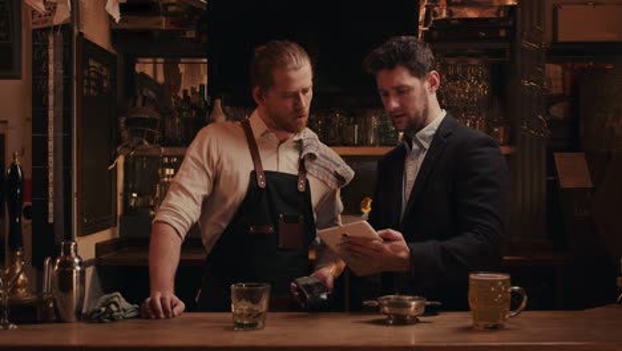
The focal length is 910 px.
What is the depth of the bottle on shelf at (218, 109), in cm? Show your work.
Opposite edges: (217, 97), (217, 122)
Physical span ≈ 14.8 cm
Span in the image = 122 − 97 = 25 px
Distance = focal length × physical span / span in the image = 910 × 14.8 / 25 = 538.7 cm
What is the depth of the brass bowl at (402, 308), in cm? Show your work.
Opposite edges: (363, 303), (441, 303)
Physical span ≈ 21.3 cm
Span in the image = 441 − 363 = 78 px
Distance = focal length × physical span / span in the image = 910 × 21.3 / 78 = 248.5 cm
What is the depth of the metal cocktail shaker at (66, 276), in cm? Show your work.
Opposite edges: (68, 240), (68, 322)
Physical span ≈ 23.2 cm
Span in the image = 322 − 240 = 82 px
Distance = focal length × physical span / span in the image = 910 × 23.2 / 82 = 257.5 cm
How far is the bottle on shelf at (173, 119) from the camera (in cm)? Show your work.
Opposite edges: (173, 84), (171, 146)
Physical span ≈ 36.6 cm
Span in the image = √((173 − 171)² + (146 − 84)²) = 62 px
Distance = focal length × physical span / span in the image = 910 × 36.6 / 62 = 537.2 cm
